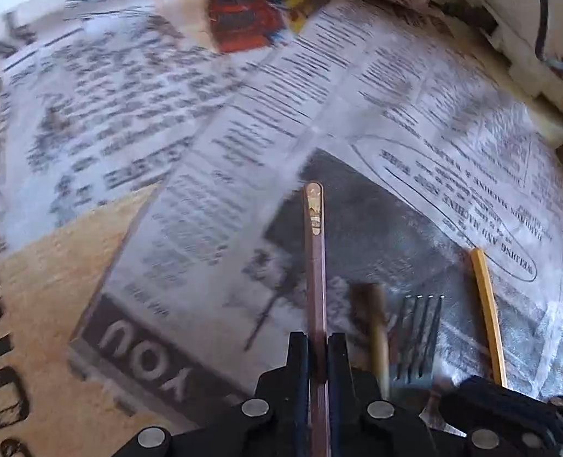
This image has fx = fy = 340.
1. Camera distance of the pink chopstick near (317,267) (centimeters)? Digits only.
12.8
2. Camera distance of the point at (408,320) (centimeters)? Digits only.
14.0
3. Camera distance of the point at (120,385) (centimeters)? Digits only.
11.8
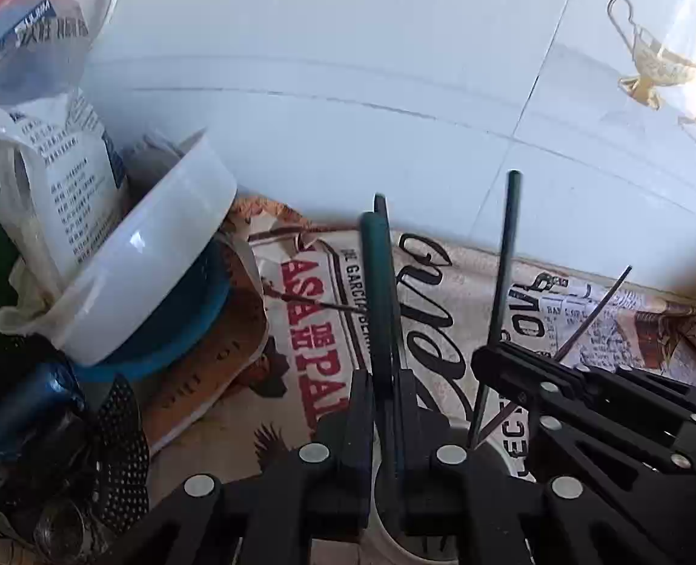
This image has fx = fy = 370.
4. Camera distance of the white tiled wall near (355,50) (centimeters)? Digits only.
23.6
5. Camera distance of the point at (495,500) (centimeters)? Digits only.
6.0
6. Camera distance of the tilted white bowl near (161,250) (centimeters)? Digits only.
17.8
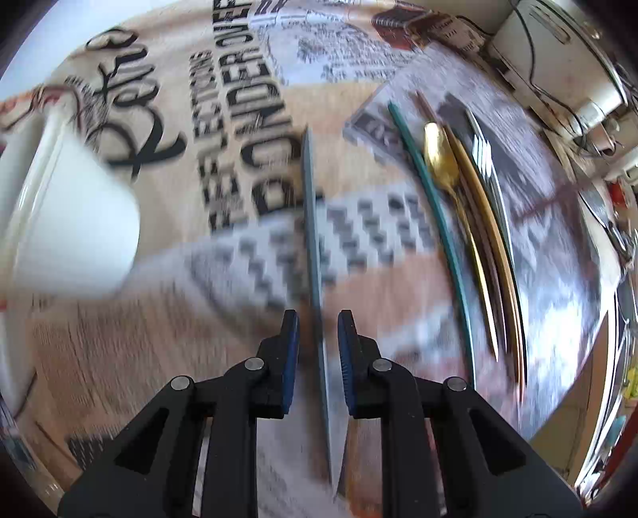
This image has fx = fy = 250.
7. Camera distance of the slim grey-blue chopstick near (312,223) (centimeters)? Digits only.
14.0
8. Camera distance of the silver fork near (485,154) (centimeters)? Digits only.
17.5
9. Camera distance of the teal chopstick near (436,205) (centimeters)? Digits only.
15.3
